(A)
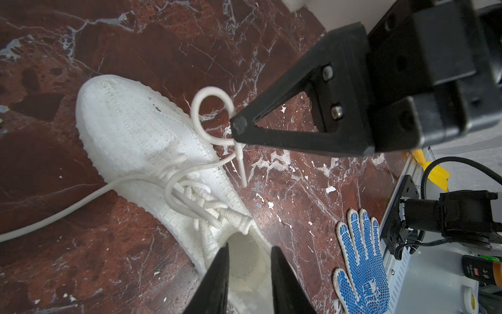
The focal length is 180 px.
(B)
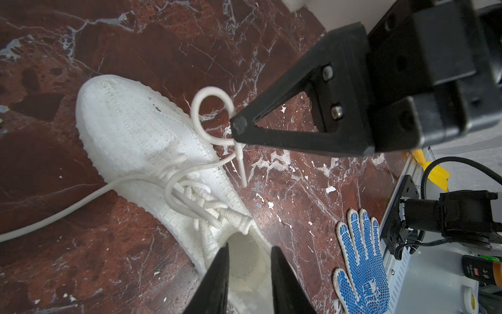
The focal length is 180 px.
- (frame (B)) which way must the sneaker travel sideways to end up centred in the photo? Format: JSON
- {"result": "right"}
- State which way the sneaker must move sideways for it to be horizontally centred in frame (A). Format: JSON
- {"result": "right"}
